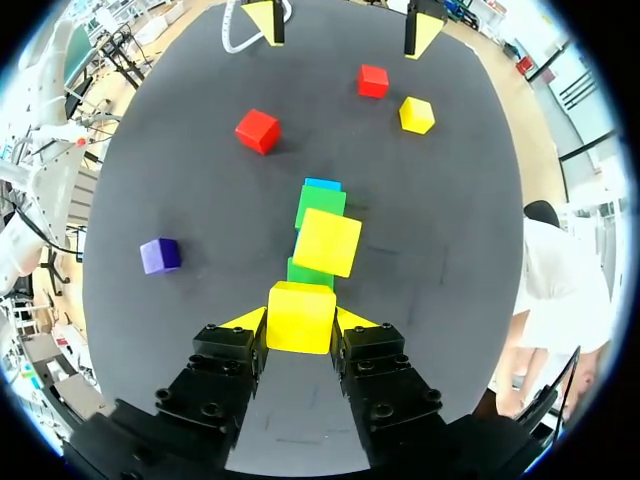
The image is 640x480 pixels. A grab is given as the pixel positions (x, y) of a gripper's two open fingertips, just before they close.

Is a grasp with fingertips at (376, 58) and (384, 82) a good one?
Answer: No

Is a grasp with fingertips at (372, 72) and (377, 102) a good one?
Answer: Yes

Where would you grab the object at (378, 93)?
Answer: [[349, 82], [390, 89]]

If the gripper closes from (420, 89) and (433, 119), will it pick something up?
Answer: No

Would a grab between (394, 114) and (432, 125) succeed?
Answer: Yes

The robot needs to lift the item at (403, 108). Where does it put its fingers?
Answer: [[387, 109], [434, 118]]

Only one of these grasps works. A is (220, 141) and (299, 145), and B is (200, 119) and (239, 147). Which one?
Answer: A

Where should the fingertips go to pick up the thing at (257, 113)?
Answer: [[236, 120], [285, 156]]

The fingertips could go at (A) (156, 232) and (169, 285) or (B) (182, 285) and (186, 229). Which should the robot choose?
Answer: A

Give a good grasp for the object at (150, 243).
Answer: [[165, 282], [167, 228]]

